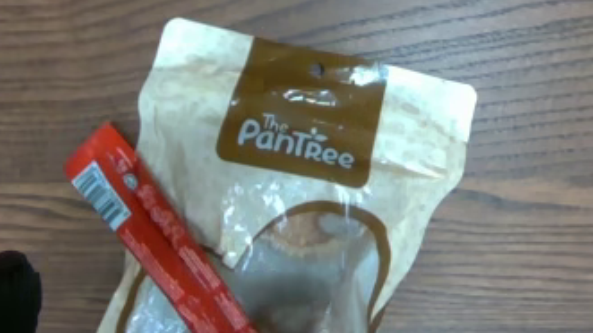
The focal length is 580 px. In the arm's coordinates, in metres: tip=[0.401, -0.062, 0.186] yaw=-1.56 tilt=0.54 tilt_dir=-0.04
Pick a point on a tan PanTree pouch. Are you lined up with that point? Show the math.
Tan PanTree pouch: pixel (301, 147)
Where the gripper would land: (324, 189)
Error right in the image ~ -0.010 m
Error up in the image ~ 0.017 m
Image right, in the arm's axes = (cos(yaw), sin(yaw)) = (cos(-1.56), sin(-1.56)) = (0.011, -1.000)
Image up, in the arm's axes = (-sin(yaw), cos(yaw)) = (1.000, 0.011)
Move = error right * image right + error up * image up = -0.010 * (0.011, -1.000) + 0.017 * (1.000, 0.011) = (0.017, 0.010) m
Goal = tip + move = (0.401, -0.062) + (0.017, 0.010) = (0.418, -0.052) m
Length of the move = sqrt(0.017**2 + 0.010**2) = 0.01972 m
Lined up (within 0.02 m)? 0.01972 < 0.02, so yes
